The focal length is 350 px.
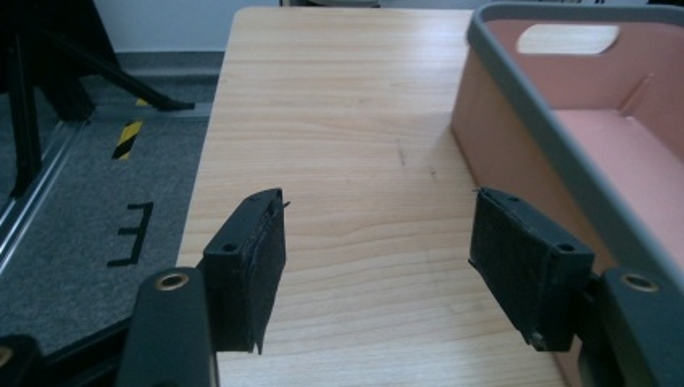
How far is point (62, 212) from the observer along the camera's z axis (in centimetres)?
93.1

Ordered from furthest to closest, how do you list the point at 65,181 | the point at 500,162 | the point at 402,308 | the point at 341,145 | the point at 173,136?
the point at 173,136 > the point at 65,181 > the point at 341,145 > the point at 500,162 > the point at 402,308

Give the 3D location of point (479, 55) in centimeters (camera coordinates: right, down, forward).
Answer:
(8.7, -8.8, 22.1)

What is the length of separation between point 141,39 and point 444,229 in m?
1.418

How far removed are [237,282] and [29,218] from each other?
116.6 cm

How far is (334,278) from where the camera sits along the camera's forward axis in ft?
0.655

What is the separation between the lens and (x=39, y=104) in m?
1.231

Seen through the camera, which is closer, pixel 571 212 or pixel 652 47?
pixel 571 212

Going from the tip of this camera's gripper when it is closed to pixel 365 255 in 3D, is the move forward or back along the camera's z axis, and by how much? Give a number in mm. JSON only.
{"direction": "forward", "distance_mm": 97}

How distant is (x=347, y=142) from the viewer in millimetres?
278

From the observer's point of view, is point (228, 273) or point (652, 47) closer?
point (228, 273)

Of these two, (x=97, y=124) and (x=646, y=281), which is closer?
(x=646, y=281)

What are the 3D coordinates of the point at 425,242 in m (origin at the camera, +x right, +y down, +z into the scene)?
(0.052, 0.031, 0.219)

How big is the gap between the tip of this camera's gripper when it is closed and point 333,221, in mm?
114

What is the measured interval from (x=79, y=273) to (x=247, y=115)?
79.7 cm

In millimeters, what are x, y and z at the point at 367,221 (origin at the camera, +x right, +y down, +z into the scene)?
(16, 18, 227)

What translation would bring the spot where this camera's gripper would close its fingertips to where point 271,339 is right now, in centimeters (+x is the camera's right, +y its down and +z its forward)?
(-4.5, 6.6, 6.2)

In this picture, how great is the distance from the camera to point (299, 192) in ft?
0.789

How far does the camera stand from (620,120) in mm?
311

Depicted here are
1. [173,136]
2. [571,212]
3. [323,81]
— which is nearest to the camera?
[571,212]

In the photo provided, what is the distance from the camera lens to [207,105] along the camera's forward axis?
1247 millimetres

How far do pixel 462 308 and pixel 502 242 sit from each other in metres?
0.120

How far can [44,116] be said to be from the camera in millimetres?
1177

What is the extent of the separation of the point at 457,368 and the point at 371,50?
319 millimetres

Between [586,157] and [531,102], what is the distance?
0.134 ft

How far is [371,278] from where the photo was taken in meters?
0.201

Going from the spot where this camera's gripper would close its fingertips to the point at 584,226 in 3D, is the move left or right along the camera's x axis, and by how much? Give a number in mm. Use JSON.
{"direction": "right", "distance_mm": 92}
